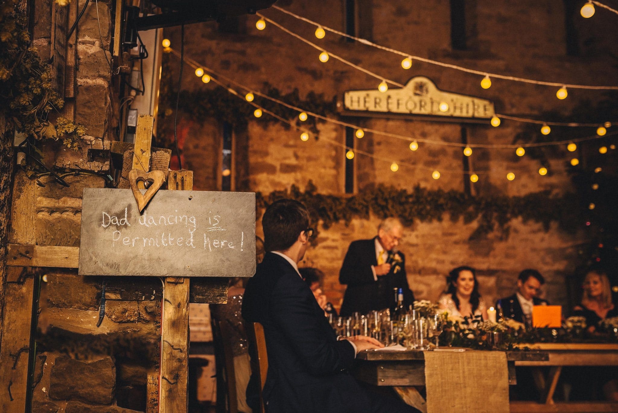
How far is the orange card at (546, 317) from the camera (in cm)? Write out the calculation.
Opposite edges: (532, 316), (561, 316)
Physical size ≈ 22.6 cm
Apparent size = 561 - 532 = 29 px
Focal length ≈ 560 px
Distance from the camera = focal length · physical size / apparent size = 560 · 22.6 / 29 = 436.4 cm
